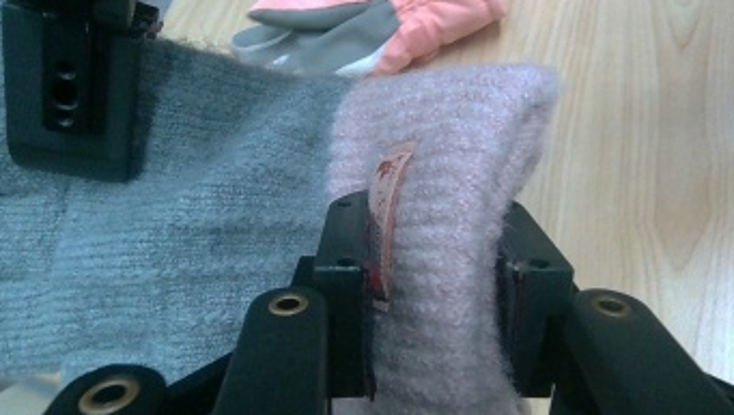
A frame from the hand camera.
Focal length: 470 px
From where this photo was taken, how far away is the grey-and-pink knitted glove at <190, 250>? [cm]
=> 11.7 centimetres
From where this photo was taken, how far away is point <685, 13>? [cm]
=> 25.8 centimetres
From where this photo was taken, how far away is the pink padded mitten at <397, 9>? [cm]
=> 30.1 centimetres
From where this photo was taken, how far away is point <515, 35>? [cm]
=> 30.0 centimetres
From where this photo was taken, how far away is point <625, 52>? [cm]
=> 26.3 centimetres
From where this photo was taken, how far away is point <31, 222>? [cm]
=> 12.2 centimetres
